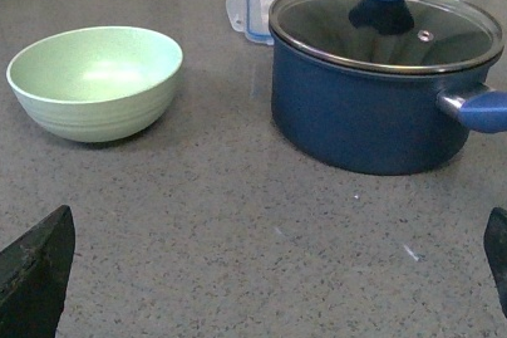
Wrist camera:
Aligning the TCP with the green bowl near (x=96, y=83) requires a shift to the left.
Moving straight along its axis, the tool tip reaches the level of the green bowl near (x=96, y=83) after 32.2 centimeters.
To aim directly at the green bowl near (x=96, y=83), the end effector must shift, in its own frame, down.
